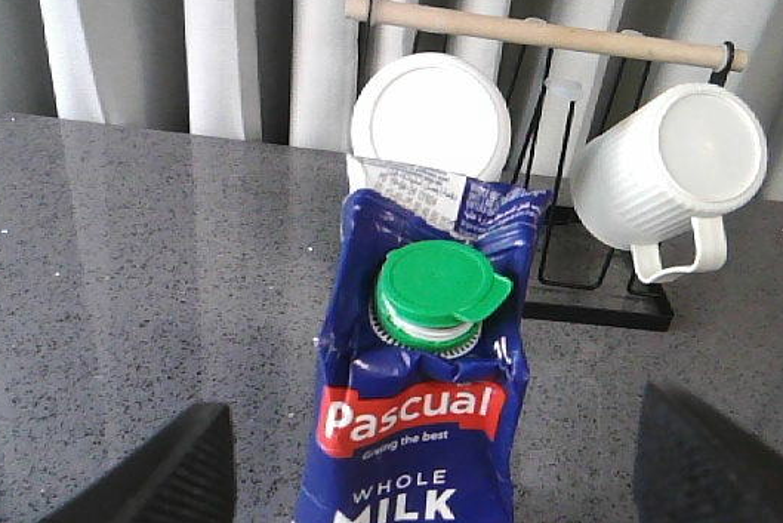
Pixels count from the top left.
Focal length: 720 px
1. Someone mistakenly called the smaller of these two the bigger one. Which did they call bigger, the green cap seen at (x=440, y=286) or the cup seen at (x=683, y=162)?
The green cap
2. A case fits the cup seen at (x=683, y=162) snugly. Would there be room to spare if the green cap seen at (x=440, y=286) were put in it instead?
Yes
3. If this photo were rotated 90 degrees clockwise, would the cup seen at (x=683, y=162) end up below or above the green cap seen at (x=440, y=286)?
Below
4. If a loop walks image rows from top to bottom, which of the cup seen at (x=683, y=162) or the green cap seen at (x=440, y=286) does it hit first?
The cup
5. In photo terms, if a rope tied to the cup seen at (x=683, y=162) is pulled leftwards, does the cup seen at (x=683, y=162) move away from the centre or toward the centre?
Toward the centre
